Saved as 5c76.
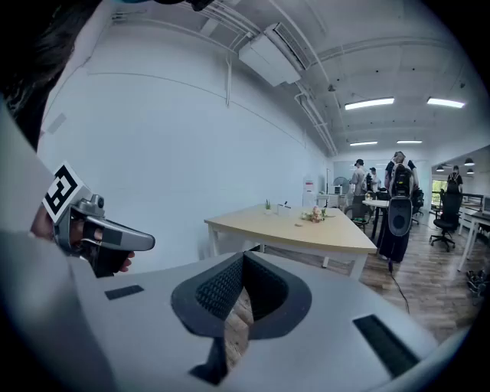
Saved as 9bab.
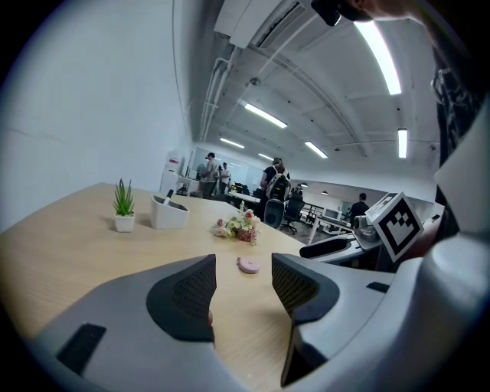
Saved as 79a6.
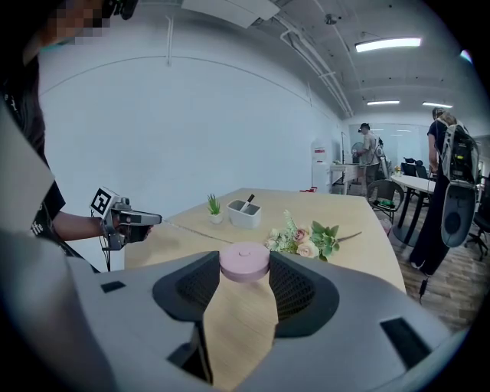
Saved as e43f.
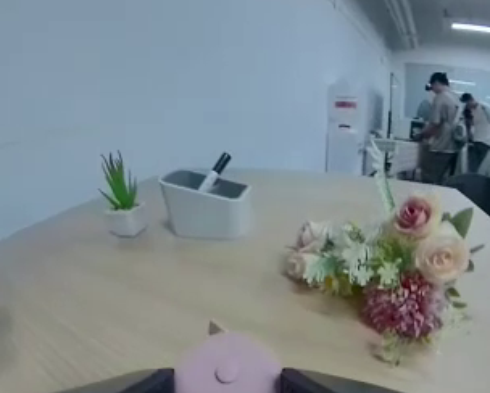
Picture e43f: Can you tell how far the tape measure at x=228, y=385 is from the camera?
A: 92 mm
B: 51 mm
A

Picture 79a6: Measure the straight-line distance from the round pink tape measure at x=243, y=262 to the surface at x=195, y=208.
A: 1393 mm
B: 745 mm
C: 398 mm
B

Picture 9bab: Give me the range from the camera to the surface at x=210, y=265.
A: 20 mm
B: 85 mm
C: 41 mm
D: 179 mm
B

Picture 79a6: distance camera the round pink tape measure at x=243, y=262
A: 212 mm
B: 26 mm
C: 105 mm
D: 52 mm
C

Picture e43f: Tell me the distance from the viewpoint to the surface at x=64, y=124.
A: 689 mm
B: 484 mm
A

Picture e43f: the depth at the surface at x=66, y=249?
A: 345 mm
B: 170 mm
A

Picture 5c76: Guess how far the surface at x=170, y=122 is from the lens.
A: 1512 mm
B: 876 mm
B

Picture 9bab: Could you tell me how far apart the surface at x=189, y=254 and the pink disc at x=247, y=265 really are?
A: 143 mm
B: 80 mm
A

